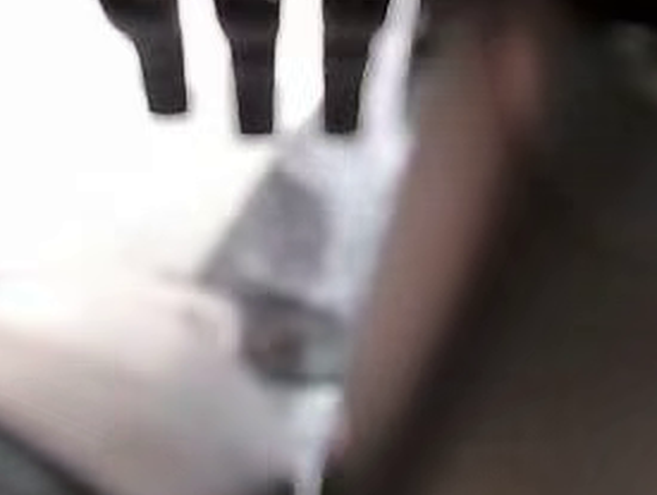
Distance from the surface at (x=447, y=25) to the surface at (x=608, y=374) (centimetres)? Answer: 3.4
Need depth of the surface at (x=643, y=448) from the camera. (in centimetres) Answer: 7.4
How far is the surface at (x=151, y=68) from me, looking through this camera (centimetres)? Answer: 14.7
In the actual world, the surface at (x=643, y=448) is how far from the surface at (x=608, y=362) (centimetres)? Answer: 1.5
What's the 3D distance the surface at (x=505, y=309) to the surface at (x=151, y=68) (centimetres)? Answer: 10.7
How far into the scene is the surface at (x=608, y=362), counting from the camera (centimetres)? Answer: 6.5
